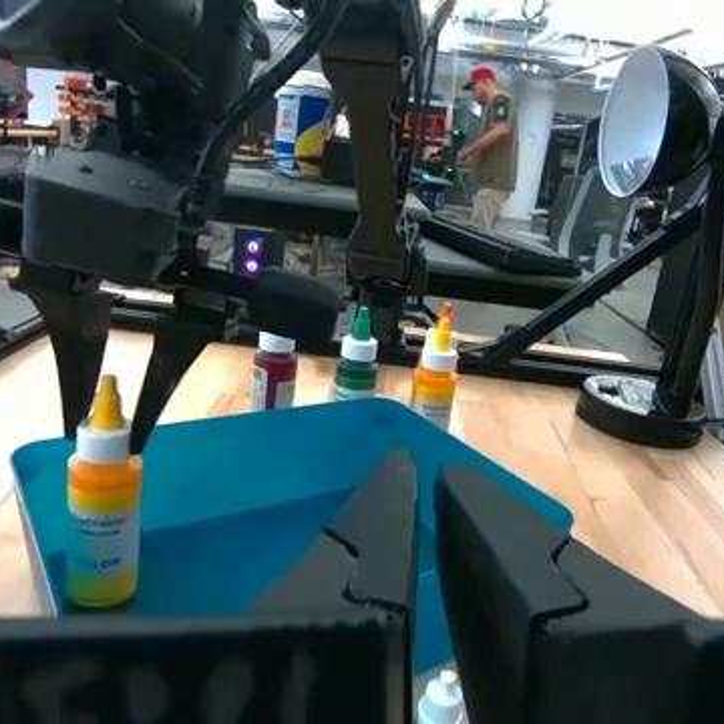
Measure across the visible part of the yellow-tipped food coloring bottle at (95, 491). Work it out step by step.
Physical size ≈ 3.6 cm
Edges: (67, 491), (141, 492)
Size in the image = sqrt((141 - 67)^2 + (492 - 491)^2) = 74 px
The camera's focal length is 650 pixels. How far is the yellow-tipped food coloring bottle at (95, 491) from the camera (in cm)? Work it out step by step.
Distance = focal length * physical size / size in the image = 650 * 3.6 / 74 = 31.6 cm
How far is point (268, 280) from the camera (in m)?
0.310
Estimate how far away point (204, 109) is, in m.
0.275
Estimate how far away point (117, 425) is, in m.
0.318
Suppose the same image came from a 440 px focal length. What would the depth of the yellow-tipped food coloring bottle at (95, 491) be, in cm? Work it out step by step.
Distance = focal length * physical size / size in the image = 440 * 3.6 / 74 = 21.4 cm
